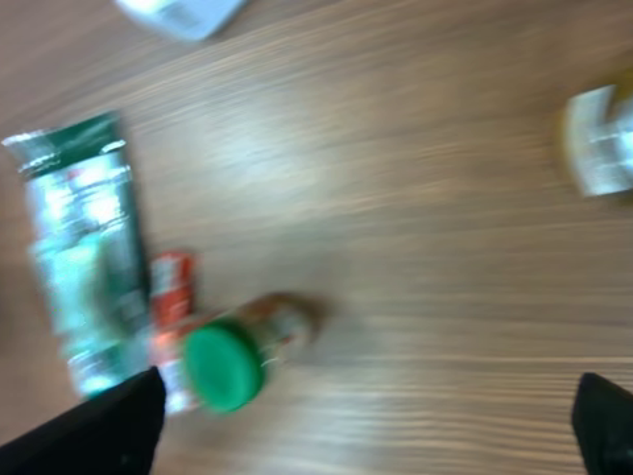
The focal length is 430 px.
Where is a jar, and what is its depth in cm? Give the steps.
Position in the image: (255, 335)
Endpoints: (192, 384), (307, 314)
Size in pixels = sqrt((307 - 192)**2 + (384 - 314)**2) = 135 px
Physical size ~ 10.1 cm
Depth = focal length * physical size / size in pixels = 430 * 10.1 / 135 = 32.2 cm
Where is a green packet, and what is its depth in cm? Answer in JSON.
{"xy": [87, 252], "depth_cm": 39.7}
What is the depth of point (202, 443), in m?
0.45
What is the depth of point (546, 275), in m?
0.29
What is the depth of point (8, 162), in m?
0.48
